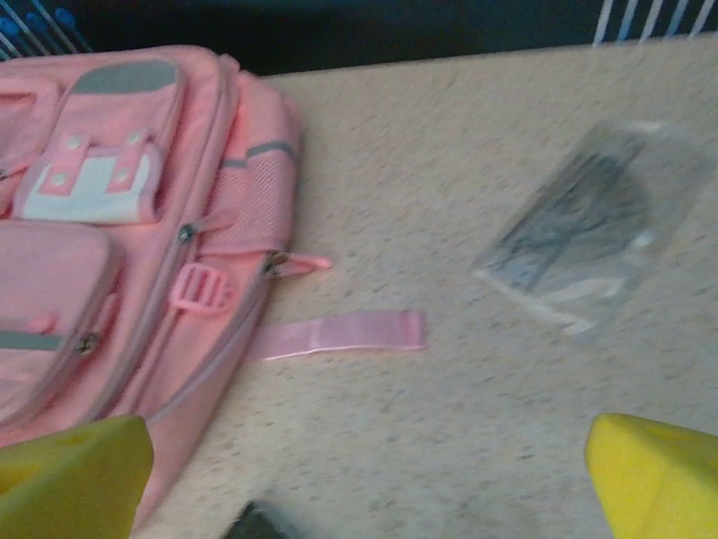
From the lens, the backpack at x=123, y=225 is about 31.2cm away.
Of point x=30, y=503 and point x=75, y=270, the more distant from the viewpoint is point x=75, y=270.
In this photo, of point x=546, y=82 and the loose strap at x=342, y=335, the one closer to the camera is the loose strap at x=342, y=335.
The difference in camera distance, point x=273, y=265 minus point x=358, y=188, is -4.9cm.
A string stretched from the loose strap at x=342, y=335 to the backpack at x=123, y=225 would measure 17.6cm.
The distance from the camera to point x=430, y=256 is 30.9cm.
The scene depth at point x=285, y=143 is 33.2cm.
